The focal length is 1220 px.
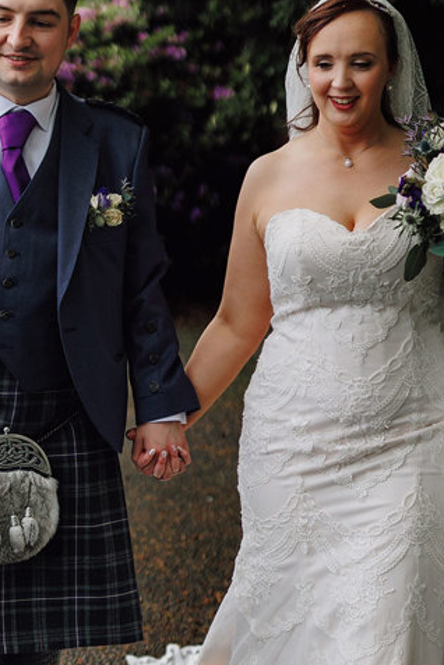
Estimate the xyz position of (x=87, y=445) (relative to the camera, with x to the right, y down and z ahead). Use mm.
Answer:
(-309, 260, 2802)

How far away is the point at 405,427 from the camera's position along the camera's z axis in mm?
2882

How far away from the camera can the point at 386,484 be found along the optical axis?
111 inches

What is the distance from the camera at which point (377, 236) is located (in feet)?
9.48

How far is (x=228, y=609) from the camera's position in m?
3.15

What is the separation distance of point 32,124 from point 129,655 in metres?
1.97

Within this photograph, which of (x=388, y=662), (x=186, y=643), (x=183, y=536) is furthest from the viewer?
(x=183, y=536)

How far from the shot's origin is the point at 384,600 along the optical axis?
271 centimetres

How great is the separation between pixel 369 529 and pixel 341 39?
1154 millimetres

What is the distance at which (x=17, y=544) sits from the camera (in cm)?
266

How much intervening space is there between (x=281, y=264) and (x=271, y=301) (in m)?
0.18

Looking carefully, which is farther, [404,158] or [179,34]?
[179,34]

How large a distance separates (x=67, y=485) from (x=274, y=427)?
0.55 m

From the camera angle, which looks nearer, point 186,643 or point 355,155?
point 355,155

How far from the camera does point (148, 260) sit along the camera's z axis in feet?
9.40

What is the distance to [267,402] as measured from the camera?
3.07 meters

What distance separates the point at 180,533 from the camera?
5.33 metres

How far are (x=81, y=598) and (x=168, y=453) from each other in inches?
15.3

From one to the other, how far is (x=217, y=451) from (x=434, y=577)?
3.83 m

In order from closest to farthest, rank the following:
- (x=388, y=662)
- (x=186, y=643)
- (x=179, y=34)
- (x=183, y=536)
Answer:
(x=388, y=662) < (x=186, y=643) < (x=183, y=536) < (x=179, y=34)

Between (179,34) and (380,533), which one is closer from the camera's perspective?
(380,533)

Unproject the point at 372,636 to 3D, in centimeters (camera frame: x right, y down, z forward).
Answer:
(33, 67, 270)

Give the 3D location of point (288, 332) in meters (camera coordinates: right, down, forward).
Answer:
(0.17, 0.00, 3.05)
